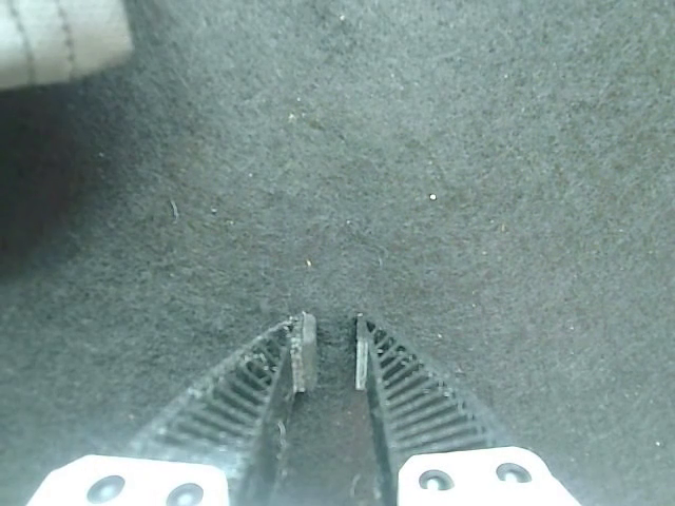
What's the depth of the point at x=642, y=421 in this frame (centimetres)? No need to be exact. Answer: Depth: 15 cm.
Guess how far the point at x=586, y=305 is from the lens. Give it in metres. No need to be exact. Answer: I'd say 0.15 m.
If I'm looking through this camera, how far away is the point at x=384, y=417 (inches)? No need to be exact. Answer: 4 in or so.
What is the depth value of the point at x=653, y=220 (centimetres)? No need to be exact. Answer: Roughly 15 cm.
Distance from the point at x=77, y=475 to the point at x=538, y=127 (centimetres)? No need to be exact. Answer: The distance is about 14 cm.
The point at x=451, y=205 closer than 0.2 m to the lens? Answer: yes
